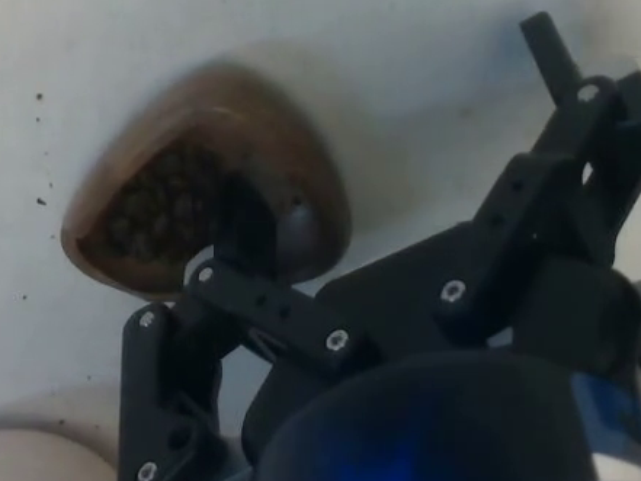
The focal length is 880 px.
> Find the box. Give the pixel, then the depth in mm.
Can't see any box.
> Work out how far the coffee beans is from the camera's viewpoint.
282 millimeters.
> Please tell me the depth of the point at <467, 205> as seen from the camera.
288 millimeters.
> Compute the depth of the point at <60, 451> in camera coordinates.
360 millimeters.
